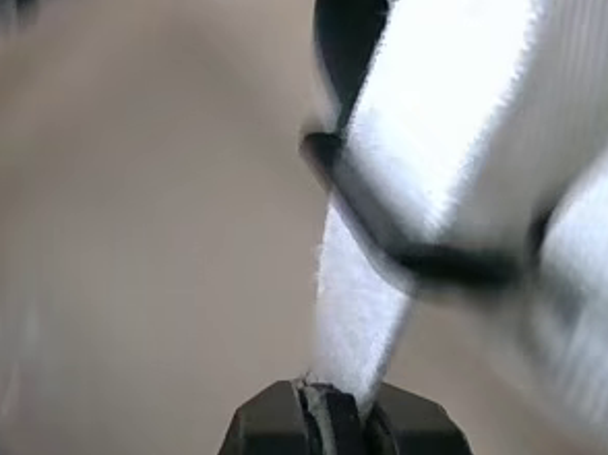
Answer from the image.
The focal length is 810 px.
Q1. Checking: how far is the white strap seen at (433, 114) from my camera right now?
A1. 0.073 meters

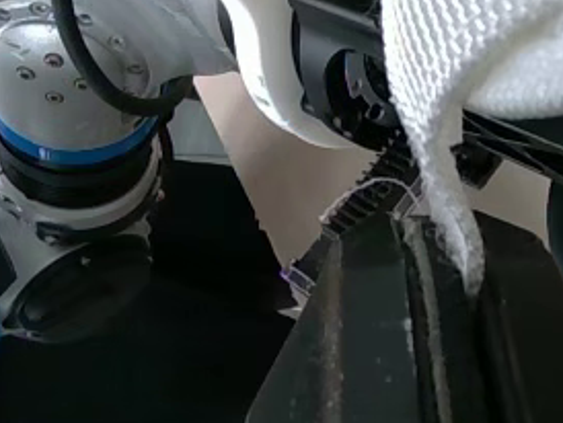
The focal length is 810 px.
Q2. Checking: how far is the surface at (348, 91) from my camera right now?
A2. 0.174 meters

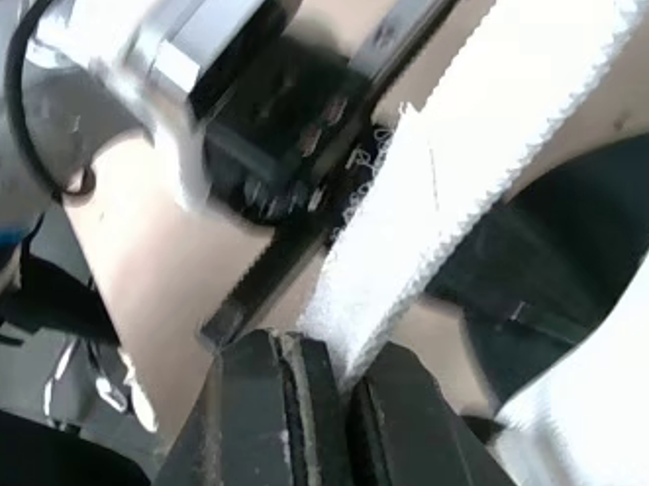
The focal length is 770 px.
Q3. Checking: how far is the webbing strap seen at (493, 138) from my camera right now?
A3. 0.071 meters

